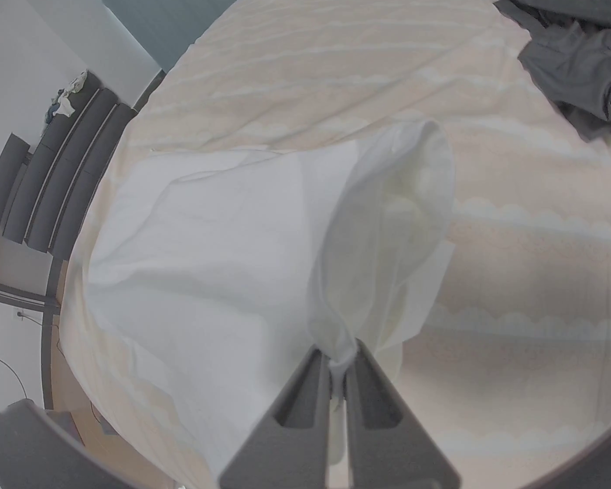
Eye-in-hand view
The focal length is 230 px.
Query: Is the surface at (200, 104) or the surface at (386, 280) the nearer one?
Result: the surface at (386, 280)
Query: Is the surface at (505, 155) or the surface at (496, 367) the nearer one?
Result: the surface at (496, 367)
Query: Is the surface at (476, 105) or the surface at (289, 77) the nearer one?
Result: the surface at (476, 105)
